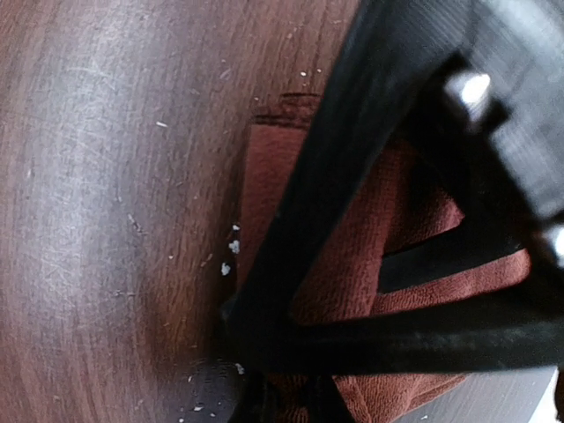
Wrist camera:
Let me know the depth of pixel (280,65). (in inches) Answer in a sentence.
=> Measured from the camera, pixel (280,65) is 3.6 in away.
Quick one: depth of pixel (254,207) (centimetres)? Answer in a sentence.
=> Pixel (254,207) lies at roughly 8.4 cm from the camera.
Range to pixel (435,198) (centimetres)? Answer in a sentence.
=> Relative to the camera, pixel (435,198) sits at a depth of 9.9 cm.
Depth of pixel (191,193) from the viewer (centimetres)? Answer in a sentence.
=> Seen from the camera, pixel (191,193) lies at a depth of 8.6 cm.
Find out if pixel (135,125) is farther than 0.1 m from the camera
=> no
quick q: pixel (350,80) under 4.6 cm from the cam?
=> yes
